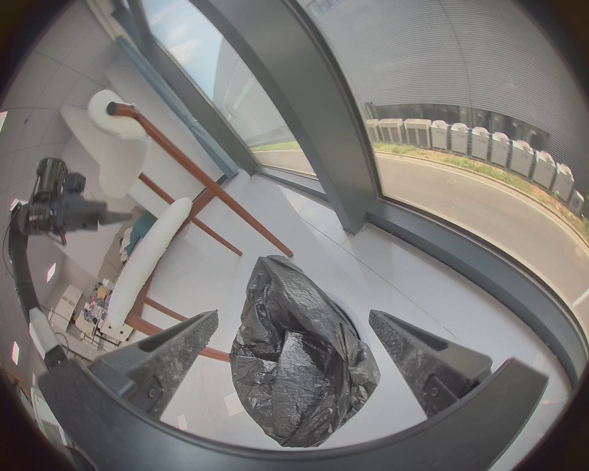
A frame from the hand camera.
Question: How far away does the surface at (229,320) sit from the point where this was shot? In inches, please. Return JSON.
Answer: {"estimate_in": 23.5}

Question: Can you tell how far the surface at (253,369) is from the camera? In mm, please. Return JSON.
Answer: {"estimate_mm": 205}

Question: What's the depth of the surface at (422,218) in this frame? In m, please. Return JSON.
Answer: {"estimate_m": 0.378}

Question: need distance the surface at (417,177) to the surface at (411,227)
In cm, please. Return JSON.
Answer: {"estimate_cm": 13.8}

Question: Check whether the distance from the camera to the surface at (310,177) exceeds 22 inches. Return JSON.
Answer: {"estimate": true}

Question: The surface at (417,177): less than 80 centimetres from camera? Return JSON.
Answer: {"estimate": true}

